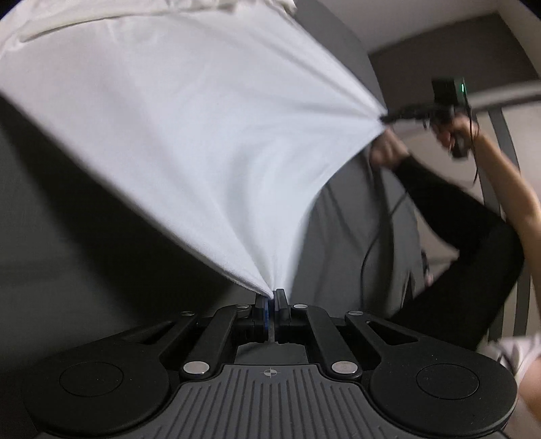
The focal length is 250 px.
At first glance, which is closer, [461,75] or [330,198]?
[330,198]

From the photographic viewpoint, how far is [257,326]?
0.097 m

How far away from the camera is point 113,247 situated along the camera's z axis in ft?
0.578

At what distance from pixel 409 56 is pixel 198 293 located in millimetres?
2932

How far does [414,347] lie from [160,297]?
7.67 inches

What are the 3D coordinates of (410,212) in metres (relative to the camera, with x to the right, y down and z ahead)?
(0.485, -0.081, 0.792)

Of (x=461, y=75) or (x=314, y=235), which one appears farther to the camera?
(x=461, y=75)

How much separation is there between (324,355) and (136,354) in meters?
0.055

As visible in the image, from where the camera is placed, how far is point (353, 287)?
0.433 meters

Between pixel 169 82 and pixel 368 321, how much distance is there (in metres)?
0.219

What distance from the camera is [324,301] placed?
365 mm

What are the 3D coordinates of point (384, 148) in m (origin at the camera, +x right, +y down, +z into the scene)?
(0.271, -0.208, 0.544)

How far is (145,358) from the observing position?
0.060 metres

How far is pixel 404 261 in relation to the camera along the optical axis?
672mm

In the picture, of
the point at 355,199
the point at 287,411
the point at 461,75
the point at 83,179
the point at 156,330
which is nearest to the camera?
the point at 287,411

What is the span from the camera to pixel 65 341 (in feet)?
0.442

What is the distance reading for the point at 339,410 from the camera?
0.045 meters
